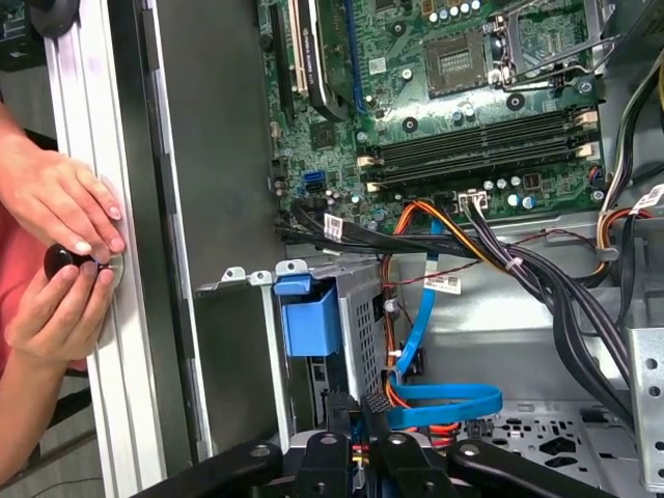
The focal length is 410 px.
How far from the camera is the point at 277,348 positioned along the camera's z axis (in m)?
0.21

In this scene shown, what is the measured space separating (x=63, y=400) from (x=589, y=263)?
990 millimetres

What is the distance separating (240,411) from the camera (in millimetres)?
273

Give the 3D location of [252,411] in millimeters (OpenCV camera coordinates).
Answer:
(-54, 111, 289)

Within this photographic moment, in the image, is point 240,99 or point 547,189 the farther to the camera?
point 240,99

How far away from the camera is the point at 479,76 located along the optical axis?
0.30m

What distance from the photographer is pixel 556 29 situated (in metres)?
0.28

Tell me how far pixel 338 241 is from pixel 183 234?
10.3 centimetres

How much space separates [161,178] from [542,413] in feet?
1.02

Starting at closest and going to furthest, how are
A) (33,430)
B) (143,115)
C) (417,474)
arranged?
1. (417,474)
2. (143,115)
3. (33,430)

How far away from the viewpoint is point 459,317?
1.084 ft

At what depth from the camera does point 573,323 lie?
0.21 m

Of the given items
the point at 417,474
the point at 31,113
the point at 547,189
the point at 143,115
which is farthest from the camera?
the point at 31,113

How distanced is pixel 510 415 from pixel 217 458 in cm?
27.6

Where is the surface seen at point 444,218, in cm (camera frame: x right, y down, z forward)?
(7.4, -2.3, 26.6)

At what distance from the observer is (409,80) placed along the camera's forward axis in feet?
1.04

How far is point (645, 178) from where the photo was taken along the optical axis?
26.9 centimetres

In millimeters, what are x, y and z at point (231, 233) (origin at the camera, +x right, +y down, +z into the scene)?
(-67, -13, 283)

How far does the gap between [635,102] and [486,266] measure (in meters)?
0.14

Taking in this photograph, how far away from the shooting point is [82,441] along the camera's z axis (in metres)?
1.38

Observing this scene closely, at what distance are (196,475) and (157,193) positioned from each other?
0.505ft

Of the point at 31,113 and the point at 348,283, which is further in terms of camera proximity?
the point at 31,113

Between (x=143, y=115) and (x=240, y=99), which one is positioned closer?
(x=143, y=115)
